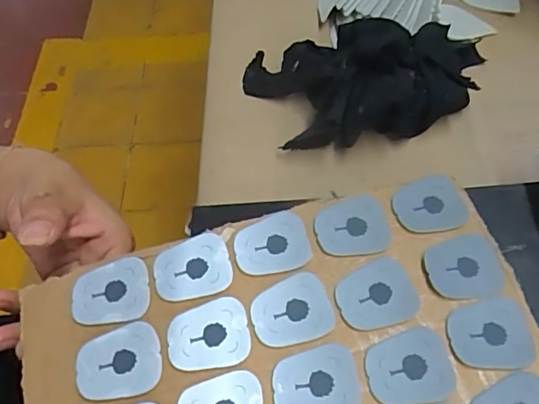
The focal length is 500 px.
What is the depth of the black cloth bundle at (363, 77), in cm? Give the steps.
Opposite edges: (244, 94), (484, 59)
Actual size: about 15.8 cm
Size in the image = sqrt((484 - 244)^2 + (94 - 59)^2) = 243 px
Distance = focal length * actual size / size in the image = 500 * 15.8 / 243 = 32.5 cm
